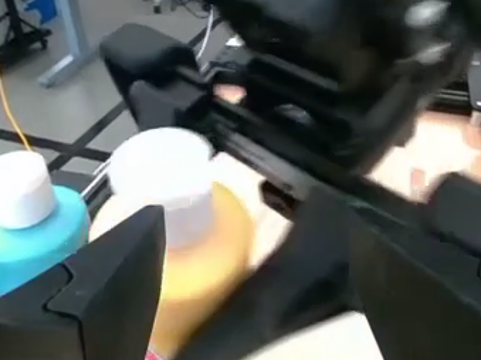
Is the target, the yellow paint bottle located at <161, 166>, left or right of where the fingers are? left
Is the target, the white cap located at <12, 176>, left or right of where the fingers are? left
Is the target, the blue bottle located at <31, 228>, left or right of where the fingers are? left
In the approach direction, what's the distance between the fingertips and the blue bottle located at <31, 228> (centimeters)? 7.4
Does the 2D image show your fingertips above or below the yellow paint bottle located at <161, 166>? Below
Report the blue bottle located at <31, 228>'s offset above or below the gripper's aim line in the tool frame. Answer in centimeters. down 4.2
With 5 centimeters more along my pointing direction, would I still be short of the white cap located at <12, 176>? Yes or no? Yes
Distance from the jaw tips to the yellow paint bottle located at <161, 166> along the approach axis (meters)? 0.017
